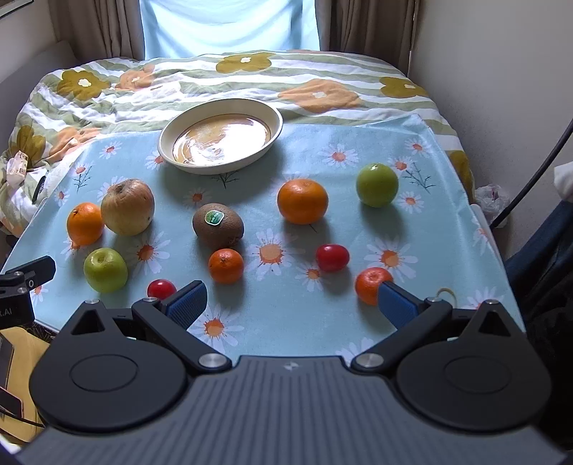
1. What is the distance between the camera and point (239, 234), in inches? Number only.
11.2
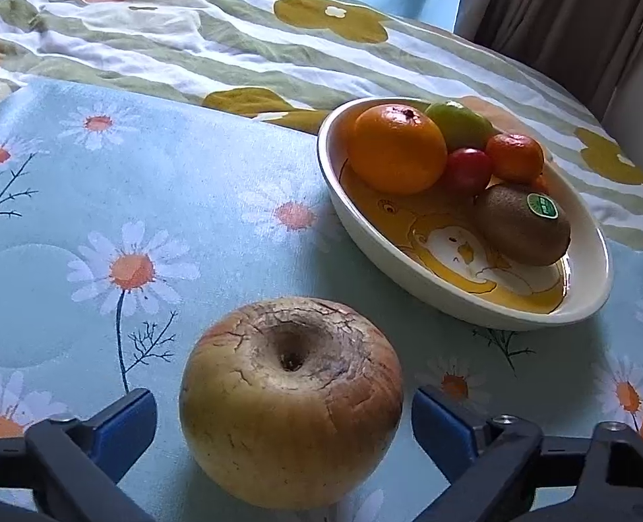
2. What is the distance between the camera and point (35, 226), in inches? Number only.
8.7
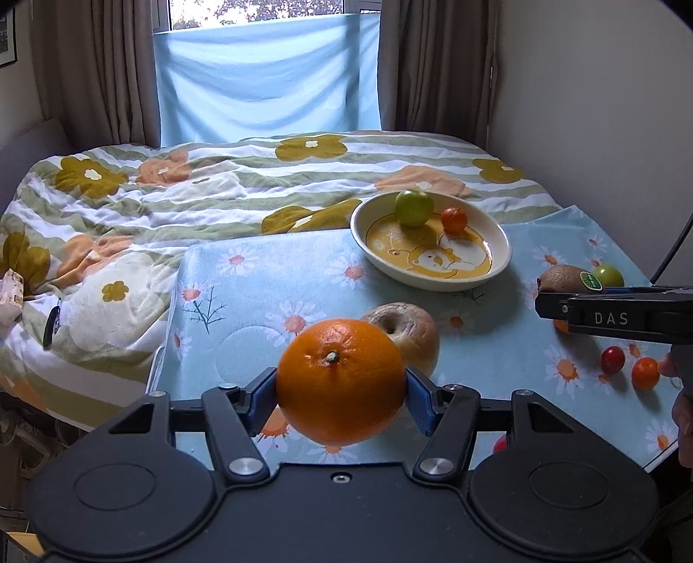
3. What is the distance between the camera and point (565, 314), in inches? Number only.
6.7
